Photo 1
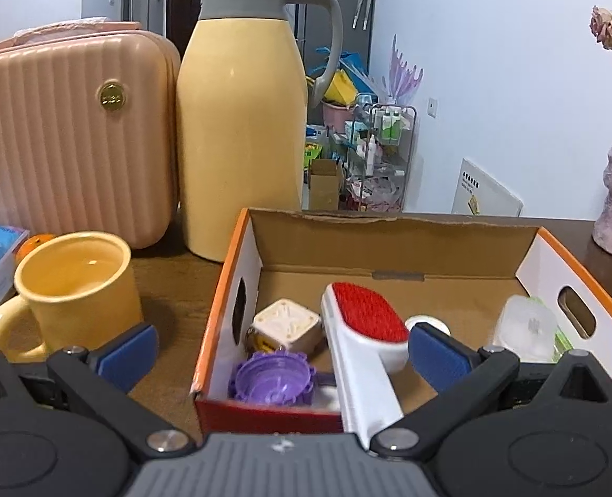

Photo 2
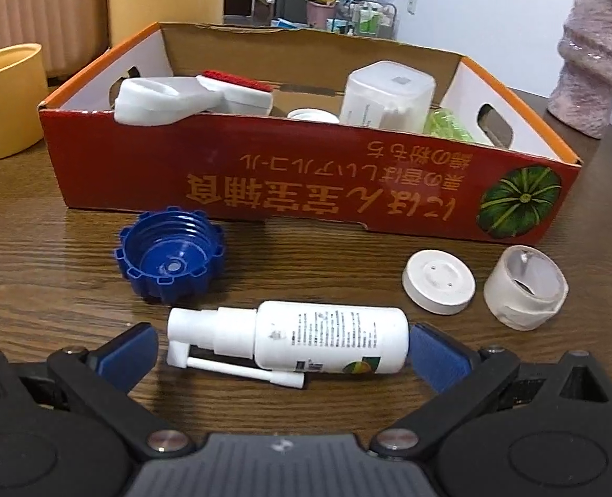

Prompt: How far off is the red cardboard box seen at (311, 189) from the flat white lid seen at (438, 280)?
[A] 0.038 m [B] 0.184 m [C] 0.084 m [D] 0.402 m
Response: C

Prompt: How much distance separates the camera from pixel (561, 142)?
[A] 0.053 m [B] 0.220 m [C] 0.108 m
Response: B

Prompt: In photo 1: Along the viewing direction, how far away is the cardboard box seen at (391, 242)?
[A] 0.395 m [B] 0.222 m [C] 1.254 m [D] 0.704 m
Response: A

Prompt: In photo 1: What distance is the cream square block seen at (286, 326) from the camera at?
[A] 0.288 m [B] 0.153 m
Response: A

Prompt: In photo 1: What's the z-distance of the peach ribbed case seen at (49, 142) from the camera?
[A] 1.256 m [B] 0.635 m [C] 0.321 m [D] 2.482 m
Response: C

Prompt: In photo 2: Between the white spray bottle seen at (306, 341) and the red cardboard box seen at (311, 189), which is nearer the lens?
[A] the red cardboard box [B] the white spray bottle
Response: B

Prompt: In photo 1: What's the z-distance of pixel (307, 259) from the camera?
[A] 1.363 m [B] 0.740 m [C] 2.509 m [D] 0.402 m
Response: D

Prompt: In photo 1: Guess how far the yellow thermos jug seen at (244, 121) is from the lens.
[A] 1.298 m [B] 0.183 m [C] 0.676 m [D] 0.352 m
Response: D

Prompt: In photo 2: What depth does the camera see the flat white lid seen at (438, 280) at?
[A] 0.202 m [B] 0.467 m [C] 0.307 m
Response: A

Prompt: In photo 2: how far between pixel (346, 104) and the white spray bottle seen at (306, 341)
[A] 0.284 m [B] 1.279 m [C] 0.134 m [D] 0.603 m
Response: C

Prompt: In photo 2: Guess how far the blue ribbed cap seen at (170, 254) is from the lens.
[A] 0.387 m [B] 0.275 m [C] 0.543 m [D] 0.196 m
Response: D

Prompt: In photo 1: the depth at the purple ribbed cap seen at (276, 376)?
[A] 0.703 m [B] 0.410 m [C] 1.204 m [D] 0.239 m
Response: D

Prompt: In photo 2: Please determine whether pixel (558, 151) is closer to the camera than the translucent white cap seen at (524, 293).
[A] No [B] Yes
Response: A

